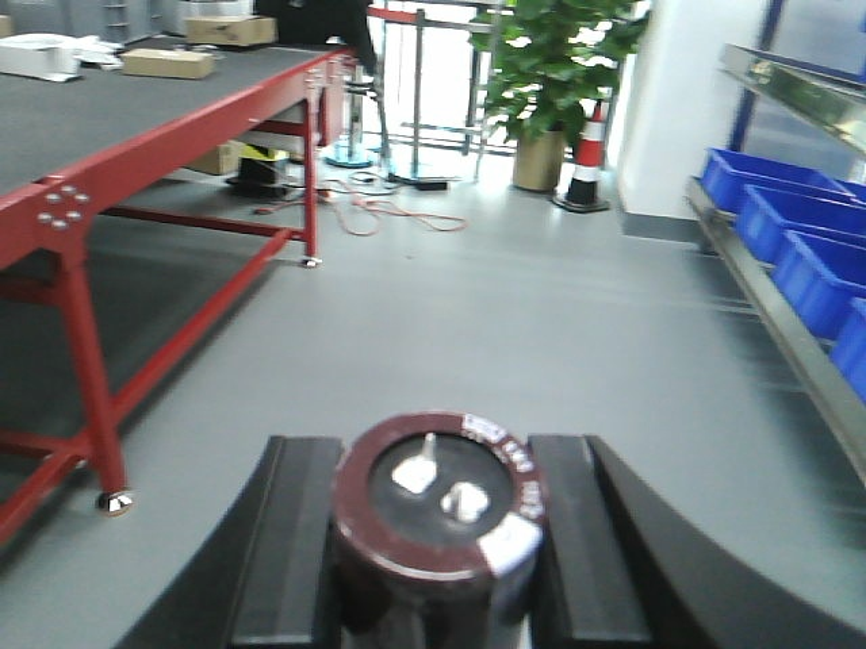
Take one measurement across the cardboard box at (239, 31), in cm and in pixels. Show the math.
Physical size ≈ 31.5 cm
Edges: (187, 31), (276, 31)
Apparent size = 276 - 187 = 89 px
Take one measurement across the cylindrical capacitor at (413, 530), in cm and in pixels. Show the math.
Physical size ≈ 2.8 cm
Edges: (336, 530), (541, 530)
Apparent size = 541 - 336 = 205 px
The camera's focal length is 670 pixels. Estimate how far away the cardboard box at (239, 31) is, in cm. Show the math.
Depth = focal length × physical size / apparent size = 670 × 31.5 / 89 = 237.1 cm
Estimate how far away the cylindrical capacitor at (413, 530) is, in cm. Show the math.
Depth = focal length × physical size / apparent size = 670 × 2.8 / 205 = 9.2 cm
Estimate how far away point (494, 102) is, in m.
3.390
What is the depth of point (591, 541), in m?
0.093
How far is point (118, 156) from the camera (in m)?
1.346
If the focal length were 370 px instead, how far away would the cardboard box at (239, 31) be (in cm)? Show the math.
Depth = focal length × physical size / apparent size = 370 × 31.5 / 89 = 131.0 cm
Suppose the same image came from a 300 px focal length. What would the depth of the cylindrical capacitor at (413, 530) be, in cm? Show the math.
Depth = focal length × physical size / apparent size = 300 × 2.8 / 205 = 4.1 cm
